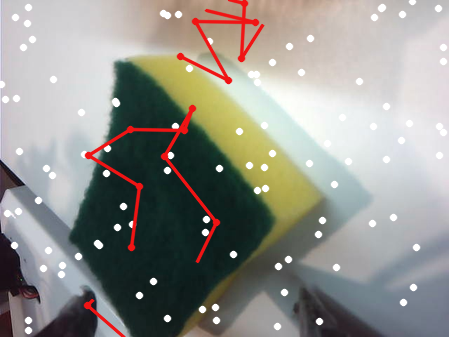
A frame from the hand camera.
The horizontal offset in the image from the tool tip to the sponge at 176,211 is 0.8 cm to the left.
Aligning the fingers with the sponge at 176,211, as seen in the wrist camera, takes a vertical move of 1.6 cm up.
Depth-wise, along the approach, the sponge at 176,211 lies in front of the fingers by 1.8 cm.
